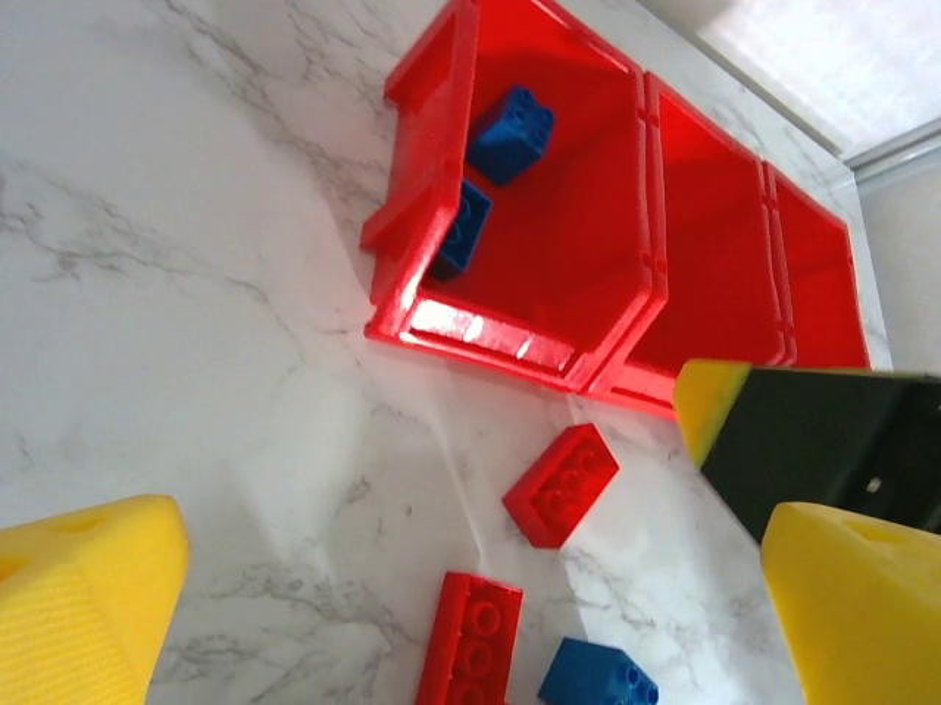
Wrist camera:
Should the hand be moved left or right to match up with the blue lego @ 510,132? Right
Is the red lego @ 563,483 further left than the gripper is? No
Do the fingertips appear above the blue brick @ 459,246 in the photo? No
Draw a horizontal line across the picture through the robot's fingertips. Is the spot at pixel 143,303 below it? No
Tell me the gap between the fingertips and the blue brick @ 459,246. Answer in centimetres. ~20.6 cm
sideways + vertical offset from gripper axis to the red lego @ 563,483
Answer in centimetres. Right by 4.4 cm, down by 12.9 cm
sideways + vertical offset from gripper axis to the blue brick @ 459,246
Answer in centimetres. Left by 0.9 cm, down by 2.3 cm
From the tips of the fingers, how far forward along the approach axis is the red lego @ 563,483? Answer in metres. ~0.152 m
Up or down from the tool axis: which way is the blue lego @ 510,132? Up
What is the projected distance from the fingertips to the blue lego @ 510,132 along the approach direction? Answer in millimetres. ~253 mm
